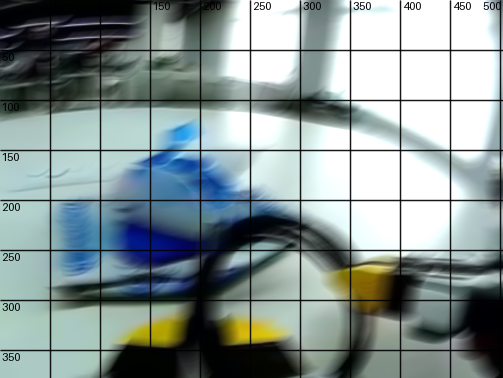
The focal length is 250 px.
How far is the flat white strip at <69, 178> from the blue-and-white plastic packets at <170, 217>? 20 centimetres
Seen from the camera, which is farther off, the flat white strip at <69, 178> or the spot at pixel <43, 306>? the flat white strip at <69, 178>
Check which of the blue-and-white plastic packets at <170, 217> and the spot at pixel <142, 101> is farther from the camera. the spot at pixel <142, 101>
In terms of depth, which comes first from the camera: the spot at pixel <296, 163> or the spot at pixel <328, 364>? the spot at pixel <328, 364>
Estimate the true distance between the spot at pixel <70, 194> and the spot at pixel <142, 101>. 80 centimetres
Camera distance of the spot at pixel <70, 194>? 24 centimetres
